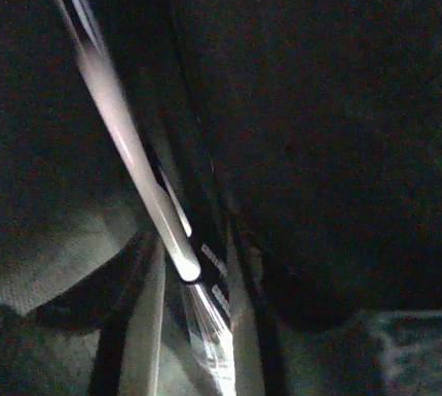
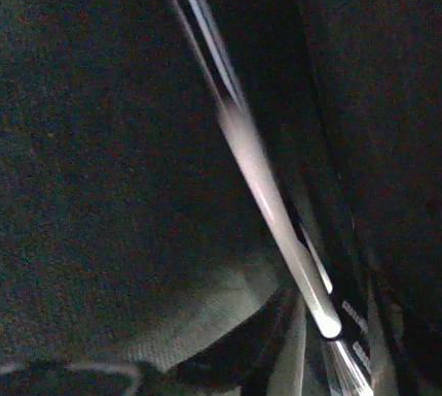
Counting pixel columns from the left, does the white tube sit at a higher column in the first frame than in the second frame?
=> no
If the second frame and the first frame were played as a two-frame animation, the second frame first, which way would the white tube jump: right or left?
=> left
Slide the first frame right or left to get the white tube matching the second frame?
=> right
